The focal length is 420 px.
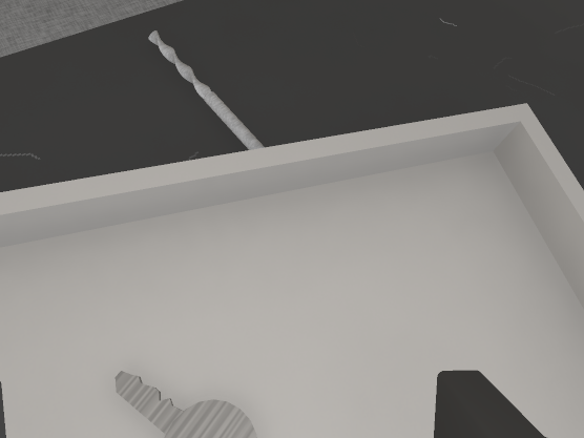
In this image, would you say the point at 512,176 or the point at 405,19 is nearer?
the point at 512,176

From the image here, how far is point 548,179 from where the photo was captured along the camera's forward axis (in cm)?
14.7

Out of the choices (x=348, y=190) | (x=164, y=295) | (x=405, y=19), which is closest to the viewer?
(x=164, y=295)

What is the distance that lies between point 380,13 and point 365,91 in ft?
0.175

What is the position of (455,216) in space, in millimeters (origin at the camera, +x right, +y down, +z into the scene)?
(61, -1, 155)

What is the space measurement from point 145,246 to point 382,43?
0.141m

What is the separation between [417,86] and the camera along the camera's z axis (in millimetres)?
187

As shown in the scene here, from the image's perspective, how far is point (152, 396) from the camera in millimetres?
115

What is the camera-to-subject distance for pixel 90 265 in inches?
5.19

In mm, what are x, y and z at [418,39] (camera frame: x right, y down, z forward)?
(61, -86, 201)

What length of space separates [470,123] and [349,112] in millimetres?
48

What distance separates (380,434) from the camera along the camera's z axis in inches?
4.72

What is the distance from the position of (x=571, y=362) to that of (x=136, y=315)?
139 mm

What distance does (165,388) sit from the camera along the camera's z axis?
0.119m

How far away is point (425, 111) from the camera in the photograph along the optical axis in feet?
0.592

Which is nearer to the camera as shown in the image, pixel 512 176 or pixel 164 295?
pixel 164 295

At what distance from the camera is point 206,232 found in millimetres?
141
